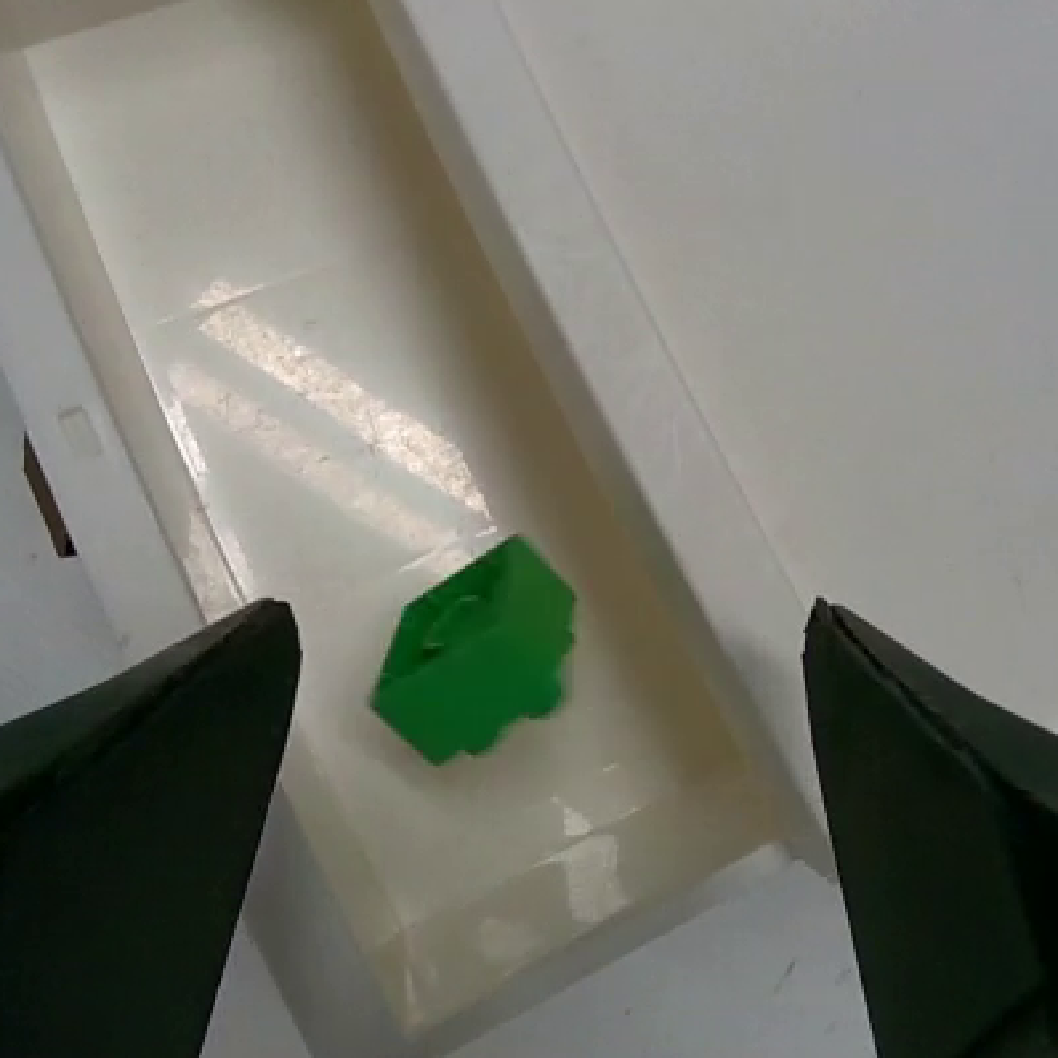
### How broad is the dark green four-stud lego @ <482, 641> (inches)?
1.3

